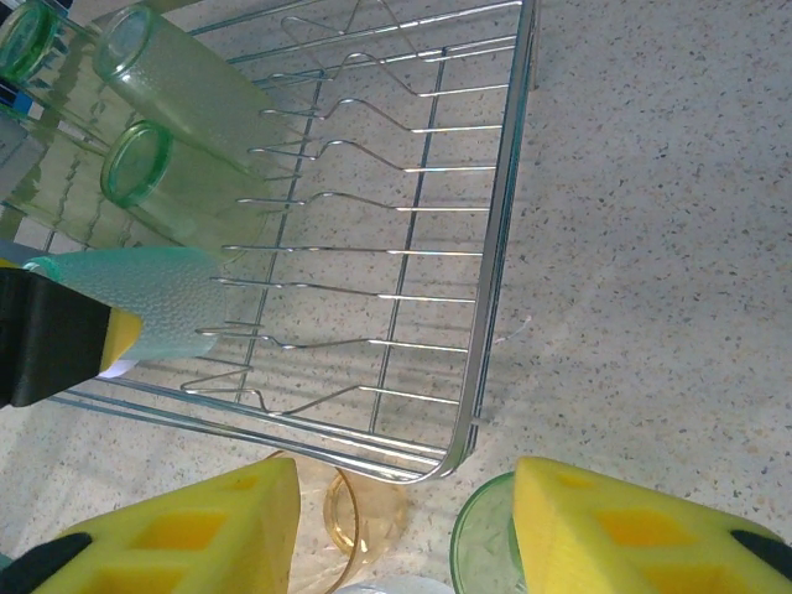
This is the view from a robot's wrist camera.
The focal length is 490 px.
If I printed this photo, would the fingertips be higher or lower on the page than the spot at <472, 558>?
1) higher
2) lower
1
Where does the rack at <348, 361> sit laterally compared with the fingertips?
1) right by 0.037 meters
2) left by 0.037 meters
2
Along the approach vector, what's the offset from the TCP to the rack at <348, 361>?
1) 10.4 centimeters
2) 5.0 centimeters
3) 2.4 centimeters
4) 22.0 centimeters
4
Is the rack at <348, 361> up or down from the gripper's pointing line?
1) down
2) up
1
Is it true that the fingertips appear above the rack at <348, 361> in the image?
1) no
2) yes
1
